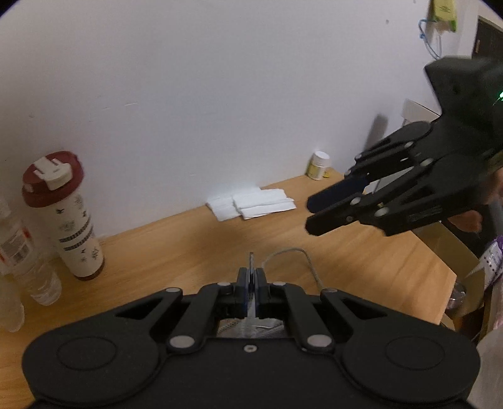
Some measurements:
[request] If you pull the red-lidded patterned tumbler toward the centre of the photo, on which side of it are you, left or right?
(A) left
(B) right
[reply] (B) right
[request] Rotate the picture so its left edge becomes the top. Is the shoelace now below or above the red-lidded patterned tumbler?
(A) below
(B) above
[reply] (A) below
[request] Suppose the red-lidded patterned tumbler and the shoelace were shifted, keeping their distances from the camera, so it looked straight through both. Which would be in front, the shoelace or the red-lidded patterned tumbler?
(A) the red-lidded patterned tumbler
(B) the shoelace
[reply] (A) the red-lidded patterned tumbler
